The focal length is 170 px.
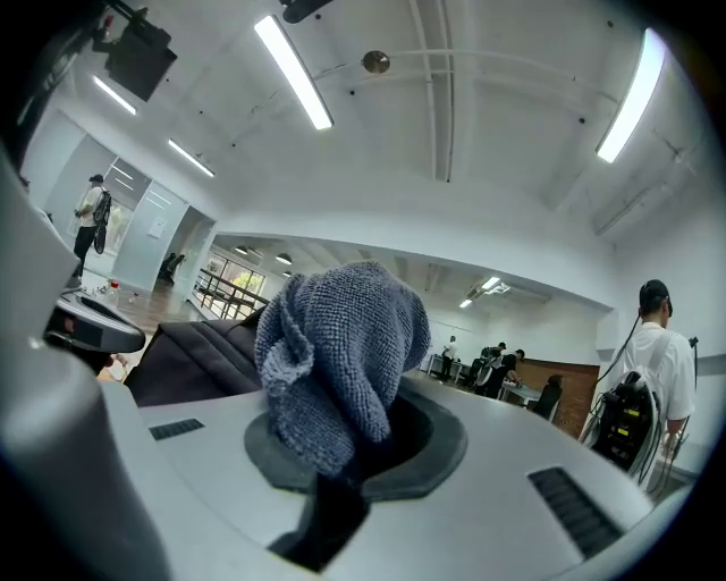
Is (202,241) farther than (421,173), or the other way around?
(202,241)

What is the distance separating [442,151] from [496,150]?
67.9 centimetres

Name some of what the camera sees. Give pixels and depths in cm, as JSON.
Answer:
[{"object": "cloth", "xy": [342, 363], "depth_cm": 5.7}]

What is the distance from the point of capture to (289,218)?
2943 mm

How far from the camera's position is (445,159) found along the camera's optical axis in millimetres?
1840

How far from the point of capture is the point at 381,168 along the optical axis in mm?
2506

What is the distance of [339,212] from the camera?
2588 mm

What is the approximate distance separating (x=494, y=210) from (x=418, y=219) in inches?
41.36

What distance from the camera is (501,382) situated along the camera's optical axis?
2593mm

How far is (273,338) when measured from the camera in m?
0.07

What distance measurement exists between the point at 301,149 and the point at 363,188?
1.45m

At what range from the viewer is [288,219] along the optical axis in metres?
2.95

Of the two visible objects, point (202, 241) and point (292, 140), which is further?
point (202, 241)

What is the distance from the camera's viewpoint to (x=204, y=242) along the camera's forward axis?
3770 millimetres

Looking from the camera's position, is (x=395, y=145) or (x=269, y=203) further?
(x=269, y=203)

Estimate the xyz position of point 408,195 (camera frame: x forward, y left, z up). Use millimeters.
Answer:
(2265, -709, 1328)

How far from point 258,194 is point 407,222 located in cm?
371.8

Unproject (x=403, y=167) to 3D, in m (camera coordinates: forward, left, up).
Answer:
(2.349, -0.684, 1.898)
